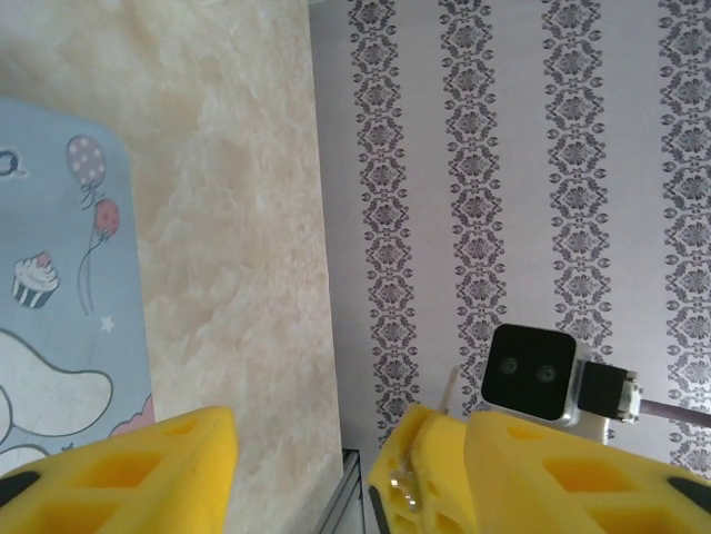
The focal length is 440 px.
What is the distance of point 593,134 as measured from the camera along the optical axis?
57.6 centimetres

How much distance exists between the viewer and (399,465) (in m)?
0.135

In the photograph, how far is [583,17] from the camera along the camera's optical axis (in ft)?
1.864

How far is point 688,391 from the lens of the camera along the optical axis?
57.1 centimetres

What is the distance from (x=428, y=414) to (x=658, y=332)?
58.6 cm

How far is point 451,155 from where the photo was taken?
63.0cm

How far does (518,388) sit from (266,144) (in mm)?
345

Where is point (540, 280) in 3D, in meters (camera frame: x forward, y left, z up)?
(0.611, -0.270, -0.014)

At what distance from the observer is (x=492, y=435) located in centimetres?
8.0

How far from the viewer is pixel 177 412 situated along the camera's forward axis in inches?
11.59

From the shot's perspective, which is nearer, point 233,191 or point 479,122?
point 233,191

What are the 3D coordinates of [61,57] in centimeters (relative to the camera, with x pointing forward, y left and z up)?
(22.3, 14.8, 11.0)

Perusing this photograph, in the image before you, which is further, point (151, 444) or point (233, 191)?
point (233, 191)

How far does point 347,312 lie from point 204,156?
1.299 feet

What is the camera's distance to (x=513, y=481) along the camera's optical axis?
7.1cm

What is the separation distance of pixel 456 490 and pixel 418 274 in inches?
21.26

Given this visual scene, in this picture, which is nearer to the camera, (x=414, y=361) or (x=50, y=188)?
(x=50, y=188)
